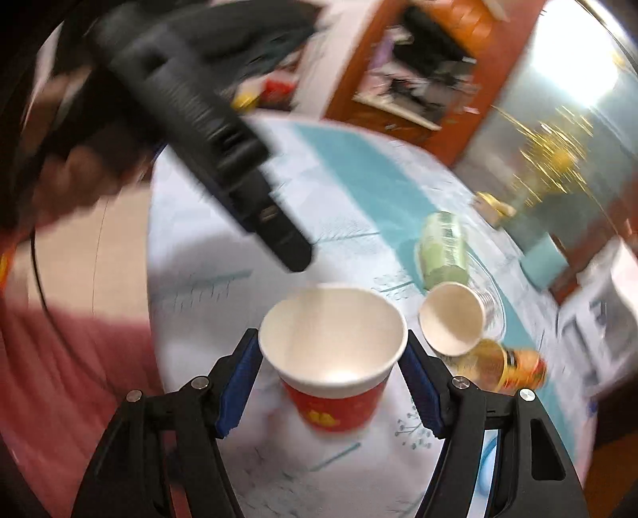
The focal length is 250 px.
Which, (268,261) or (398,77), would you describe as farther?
(398,77)

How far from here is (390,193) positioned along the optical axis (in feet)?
1.557

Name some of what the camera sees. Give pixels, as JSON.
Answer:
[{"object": "red paper cup", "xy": [333, 359]}]

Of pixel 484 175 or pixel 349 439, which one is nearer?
pixel 349 439

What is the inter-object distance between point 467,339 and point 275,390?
0.202m

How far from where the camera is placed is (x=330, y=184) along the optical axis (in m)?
0.403

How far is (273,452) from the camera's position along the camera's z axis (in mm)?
145

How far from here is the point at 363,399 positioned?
4.41 inches

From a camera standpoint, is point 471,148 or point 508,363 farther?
point 471,148

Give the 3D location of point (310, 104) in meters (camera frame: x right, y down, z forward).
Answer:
(-0.136, -1.245, 1.483)

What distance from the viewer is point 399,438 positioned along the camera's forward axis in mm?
182

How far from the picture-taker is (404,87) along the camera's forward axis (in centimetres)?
160.2

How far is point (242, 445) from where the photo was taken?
14.0cm

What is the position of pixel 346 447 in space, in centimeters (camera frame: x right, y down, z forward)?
(1.4, 14.4, 16.5)

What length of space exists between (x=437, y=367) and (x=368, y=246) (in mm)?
259

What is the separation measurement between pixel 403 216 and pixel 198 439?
17.59 inches

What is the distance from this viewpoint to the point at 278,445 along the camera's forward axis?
0.150 meters

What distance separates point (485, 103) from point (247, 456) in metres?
1.198
